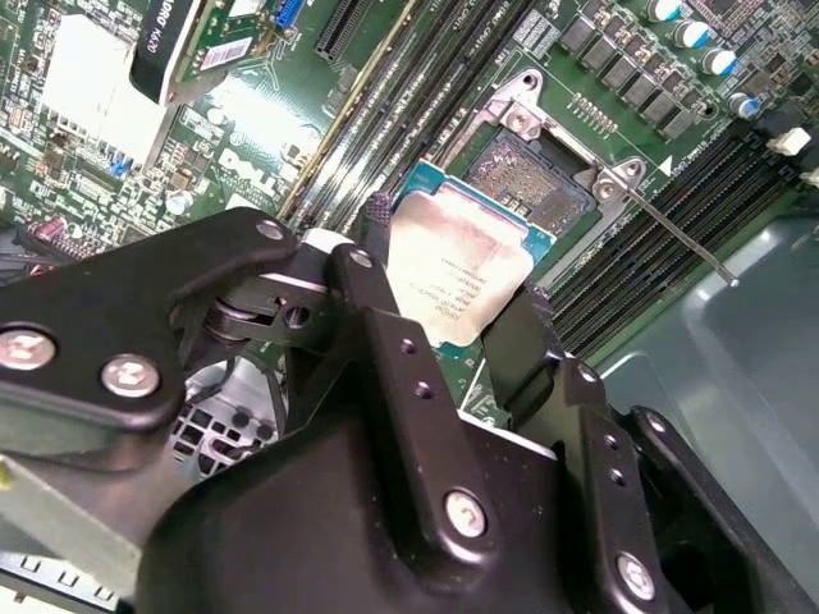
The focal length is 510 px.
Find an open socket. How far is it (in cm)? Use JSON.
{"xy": [527, 168], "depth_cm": 20.4}
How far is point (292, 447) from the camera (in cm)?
6.7
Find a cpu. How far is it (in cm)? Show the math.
Location: (475, 261)
Edges: (390, 221), (508, 300)
Size in pixels = sqrt((508 - 390)^2 + (300 - 221)^2) = 142 px
Real size ≈ 4.2 cm
Distance from the camera = focal length * real size / size in pixels = 510 * 4.2 / 142 = 15.1 cm
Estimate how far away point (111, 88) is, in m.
0.20
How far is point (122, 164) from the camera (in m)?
0.22
